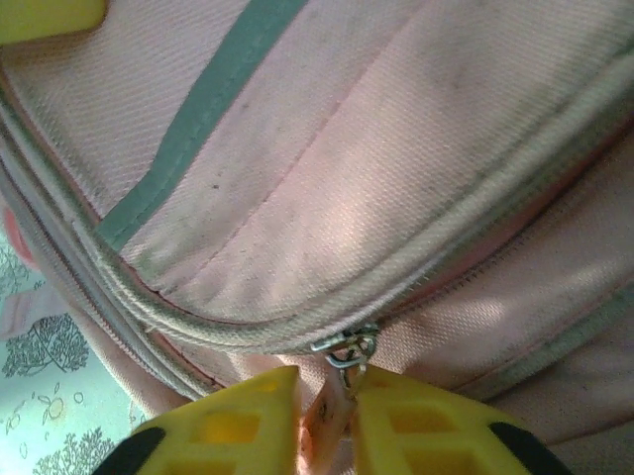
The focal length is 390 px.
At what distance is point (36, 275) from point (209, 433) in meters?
0.214

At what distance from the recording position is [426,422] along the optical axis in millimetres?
72

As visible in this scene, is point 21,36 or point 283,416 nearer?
point 283,416

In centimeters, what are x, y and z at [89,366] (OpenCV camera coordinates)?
(-11.2, 6.3, 18.6)

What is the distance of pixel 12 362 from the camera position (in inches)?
8.03

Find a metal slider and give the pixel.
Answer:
(346, 350)

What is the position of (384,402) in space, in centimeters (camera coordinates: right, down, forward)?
(1.2, 3.1, 7.2)

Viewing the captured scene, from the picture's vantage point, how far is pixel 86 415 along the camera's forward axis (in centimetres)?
17.5

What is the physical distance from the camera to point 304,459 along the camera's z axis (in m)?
0.083

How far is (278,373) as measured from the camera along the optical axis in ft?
0.277

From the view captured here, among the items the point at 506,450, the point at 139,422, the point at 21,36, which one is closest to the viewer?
the point at 506,450

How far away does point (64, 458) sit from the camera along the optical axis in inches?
6.69

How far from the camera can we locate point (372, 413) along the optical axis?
0.068 meters

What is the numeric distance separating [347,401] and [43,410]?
0.183 metres

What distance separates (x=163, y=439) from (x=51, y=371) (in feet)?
0.578

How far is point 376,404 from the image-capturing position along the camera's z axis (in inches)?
2.79

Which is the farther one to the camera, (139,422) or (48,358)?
(48,358)

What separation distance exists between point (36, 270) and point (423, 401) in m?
0.242
